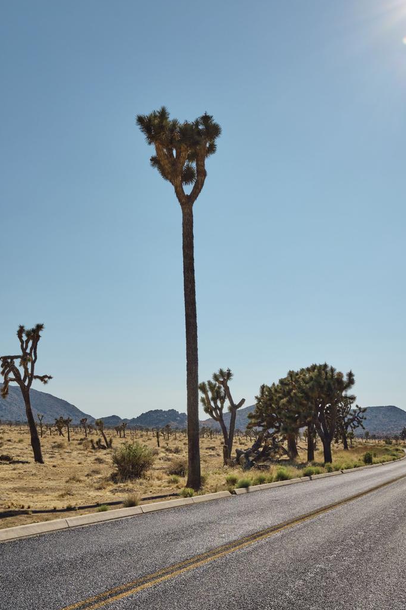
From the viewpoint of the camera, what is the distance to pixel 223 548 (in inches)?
247

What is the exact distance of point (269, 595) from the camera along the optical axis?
14.9ft

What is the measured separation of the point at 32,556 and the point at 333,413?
35644 mm

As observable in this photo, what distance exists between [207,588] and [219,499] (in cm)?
802

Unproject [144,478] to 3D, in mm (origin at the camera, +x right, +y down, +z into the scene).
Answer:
(-2976, 8824, 21078)

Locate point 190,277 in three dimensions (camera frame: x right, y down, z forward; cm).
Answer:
(-53, -115, 1704)

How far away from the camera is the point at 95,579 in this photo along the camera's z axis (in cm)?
487

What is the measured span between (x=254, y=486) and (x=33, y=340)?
2075cm

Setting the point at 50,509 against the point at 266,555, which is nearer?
the point at 266,555

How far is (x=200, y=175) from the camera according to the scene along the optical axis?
17561mm

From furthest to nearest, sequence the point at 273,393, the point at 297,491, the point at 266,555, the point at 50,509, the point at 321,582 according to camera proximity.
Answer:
the point at 273,393
the point at 297,491
the point at 50,509
the point at 266,555
the point at 321,582

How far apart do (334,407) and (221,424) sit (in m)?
11.1

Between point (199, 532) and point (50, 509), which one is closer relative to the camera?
point (199, 532)

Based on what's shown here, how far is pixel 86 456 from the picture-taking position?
38.7m

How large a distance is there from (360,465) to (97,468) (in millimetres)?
21264

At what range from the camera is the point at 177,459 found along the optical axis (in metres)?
36.7

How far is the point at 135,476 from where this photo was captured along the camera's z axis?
21667 millimetres

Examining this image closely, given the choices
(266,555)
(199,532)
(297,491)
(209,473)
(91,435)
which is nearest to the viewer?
(266,555)

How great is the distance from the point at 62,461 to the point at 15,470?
8.70 m

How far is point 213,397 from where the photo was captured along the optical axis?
33946 mm

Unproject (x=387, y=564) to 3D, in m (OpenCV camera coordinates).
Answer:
(2.63, 3.69, 5.90)

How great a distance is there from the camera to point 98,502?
38.6ft

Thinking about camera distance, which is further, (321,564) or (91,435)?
(91,435)
